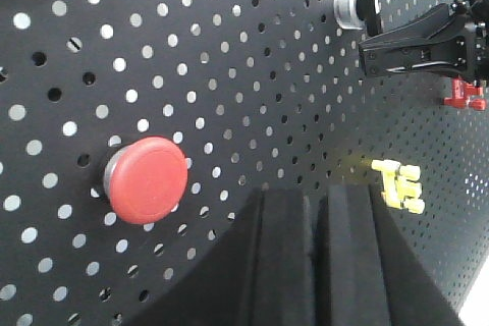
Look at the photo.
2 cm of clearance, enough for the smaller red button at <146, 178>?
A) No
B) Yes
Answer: A
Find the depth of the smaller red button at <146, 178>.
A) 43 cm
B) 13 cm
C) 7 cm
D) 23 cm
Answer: D
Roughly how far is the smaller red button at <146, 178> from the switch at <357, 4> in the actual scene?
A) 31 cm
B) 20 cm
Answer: B
